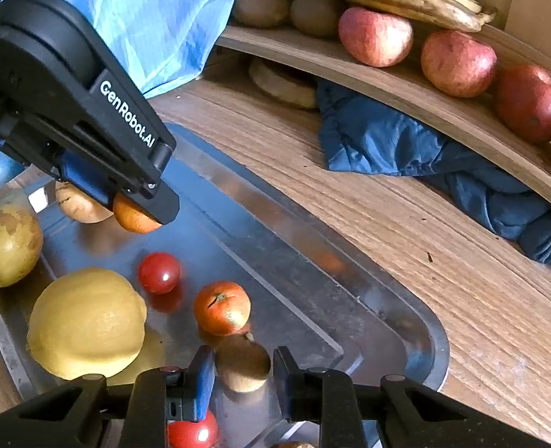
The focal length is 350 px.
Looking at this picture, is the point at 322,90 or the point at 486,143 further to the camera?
the point at 322,90

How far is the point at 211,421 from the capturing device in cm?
13.8

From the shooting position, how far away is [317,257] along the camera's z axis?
21.7 cm

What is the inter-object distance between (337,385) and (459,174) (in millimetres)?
235

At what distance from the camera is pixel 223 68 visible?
1.294 ft

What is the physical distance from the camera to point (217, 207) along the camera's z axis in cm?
24.5

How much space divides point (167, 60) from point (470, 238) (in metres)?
0.32

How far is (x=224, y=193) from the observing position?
0.829 ft

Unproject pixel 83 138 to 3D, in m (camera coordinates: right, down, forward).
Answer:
(-0.064, -0.031, 0.105)

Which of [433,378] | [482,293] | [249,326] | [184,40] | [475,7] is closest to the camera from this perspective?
[433,378]

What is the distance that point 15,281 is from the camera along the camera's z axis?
0.585 ft

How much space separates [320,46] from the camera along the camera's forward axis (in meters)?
0.31

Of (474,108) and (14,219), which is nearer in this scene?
(14,219)

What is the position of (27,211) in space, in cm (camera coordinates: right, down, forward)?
(-15.7, -1.3, 18.5)

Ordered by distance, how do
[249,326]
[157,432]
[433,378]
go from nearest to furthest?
[157,432] < [433,378] < [249,326]

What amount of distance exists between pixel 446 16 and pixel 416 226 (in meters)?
0.17

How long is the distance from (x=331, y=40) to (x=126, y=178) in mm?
278

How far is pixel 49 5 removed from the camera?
2.51 inches

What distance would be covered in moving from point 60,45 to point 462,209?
0.941 feet

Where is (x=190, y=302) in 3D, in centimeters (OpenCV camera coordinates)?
(-4.9, 4.5, 19.5)

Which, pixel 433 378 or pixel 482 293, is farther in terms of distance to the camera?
pixel 482 293

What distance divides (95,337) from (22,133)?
4.06 inches

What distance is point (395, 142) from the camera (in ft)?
0.88
